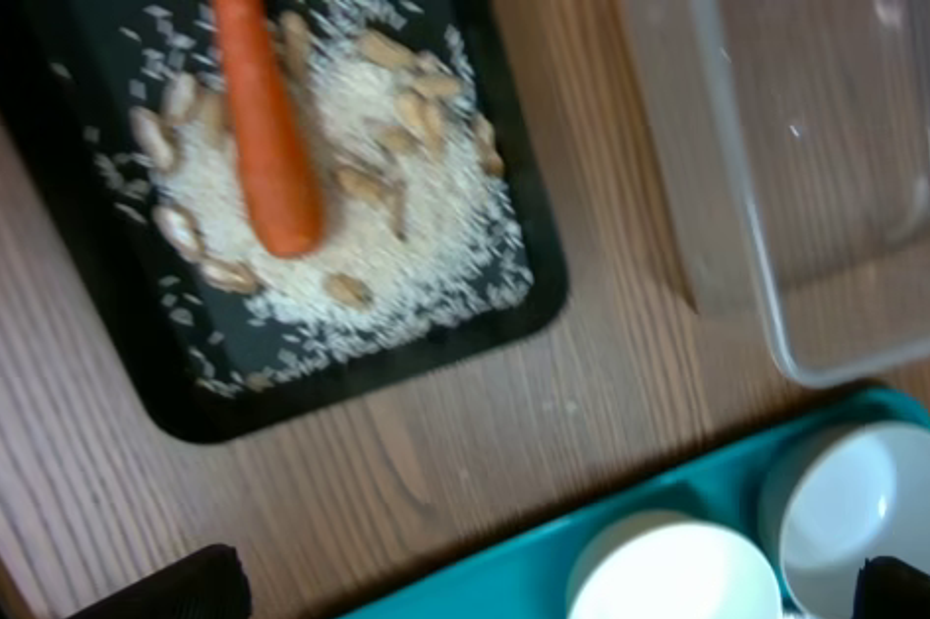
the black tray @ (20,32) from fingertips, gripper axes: Left by 8 inches; up by 3 inches; forward by 8 inches.
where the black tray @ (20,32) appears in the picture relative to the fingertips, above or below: Above.
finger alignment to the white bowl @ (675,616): Right by 3 inches; down by 9 inches.
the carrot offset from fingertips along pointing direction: 8 inches.
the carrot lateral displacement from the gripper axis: Left by 4 inches.
